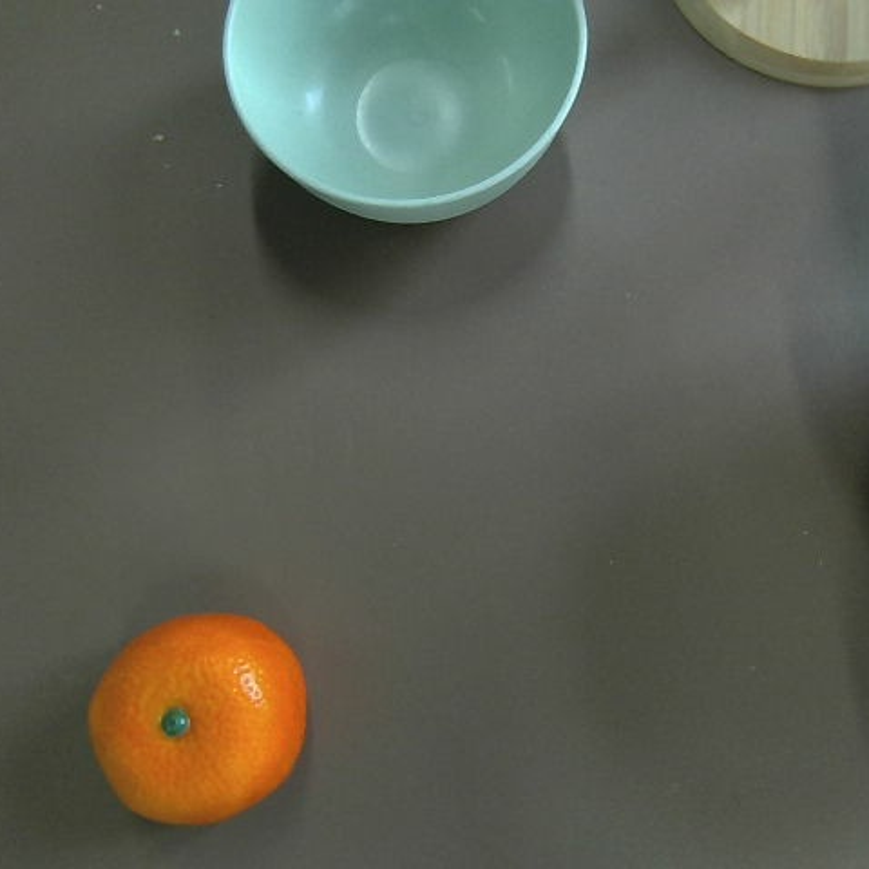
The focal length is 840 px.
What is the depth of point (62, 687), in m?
0.331
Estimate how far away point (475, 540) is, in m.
0.336
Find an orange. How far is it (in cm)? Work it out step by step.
Position in the image: (200, 705)
Edges: (89, 719), (305, 719)
Apparent size = 305 − 89 = 216 px
Real size ≈ 7.1 cm
Depth = focal length × real size / apparent size = 840 × 7.1 / 216 = 27.6 cm
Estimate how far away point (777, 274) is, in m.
0.351
